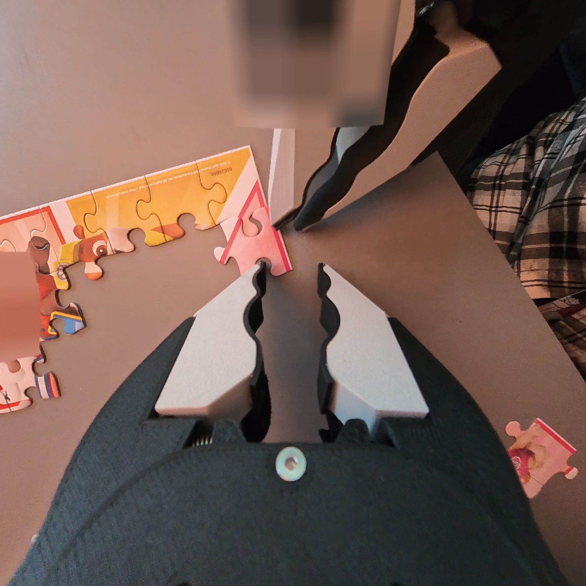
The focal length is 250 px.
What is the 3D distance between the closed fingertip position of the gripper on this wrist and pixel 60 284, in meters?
0.145

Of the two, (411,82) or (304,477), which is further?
(411,82)

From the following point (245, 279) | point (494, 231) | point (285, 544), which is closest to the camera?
point (285, 544)

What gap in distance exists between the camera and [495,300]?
15.9 centimetres

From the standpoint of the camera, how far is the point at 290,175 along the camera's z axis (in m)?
0.106

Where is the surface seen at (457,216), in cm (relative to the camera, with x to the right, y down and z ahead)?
(10.2, -4.8, 15.3)

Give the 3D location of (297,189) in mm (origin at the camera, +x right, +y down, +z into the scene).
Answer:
(2, -47, 111)

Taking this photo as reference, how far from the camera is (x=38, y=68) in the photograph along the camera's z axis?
14.0 cm

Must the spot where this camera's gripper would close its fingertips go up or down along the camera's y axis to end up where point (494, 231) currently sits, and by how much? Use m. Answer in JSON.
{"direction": "up", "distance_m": 0.052}

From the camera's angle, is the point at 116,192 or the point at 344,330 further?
the point at 116,192

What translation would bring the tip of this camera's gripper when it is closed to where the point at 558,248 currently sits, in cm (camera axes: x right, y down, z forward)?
(23.3, -2.3, 6.5)

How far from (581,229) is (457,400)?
24.3 centimetres

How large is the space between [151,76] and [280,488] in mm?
203

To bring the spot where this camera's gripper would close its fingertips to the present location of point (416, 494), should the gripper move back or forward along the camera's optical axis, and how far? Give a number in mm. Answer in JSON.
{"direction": "back", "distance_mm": 107}

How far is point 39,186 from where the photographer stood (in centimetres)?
14.7

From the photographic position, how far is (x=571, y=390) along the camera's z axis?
6.52 inches

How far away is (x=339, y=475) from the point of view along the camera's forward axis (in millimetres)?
47

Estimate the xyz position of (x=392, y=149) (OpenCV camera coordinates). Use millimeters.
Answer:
(42, -60, 103)

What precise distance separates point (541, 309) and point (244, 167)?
301mm

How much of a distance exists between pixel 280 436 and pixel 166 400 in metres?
0.127

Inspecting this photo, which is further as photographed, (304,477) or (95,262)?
(95,262)

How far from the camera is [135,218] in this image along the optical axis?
150 millimetres

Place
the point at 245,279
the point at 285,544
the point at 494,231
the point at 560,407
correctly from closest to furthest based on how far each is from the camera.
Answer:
the point at 285,544
the point at 245,279
the point at 560,407
the point at 494,231

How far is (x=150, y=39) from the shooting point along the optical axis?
139 mm

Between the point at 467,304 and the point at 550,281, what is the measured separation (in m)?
0.140

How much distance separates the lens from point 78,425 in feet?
0.539

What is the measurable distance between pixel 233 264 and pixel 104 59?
5.32 inches
